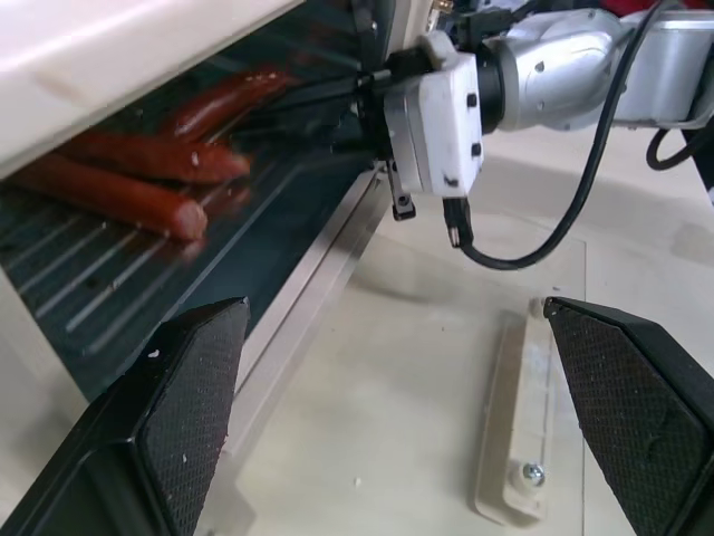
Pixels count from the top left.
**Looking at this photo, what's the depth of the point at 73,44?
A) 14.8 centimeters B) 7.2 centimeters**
B)

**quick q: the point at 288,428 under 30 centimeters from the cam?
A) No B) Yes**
B)

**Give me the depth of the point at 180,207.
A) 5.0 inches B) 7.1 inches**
B)

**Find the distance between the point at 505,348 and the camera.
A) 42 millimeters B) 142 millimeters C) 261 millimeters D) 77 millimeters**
C)

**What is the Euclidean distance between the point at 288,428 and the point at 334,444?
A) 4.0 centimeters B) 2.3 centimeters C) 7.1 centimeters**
B)

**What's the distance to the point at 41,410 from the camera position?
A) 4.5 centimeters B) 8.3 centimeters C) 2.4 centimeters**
B)

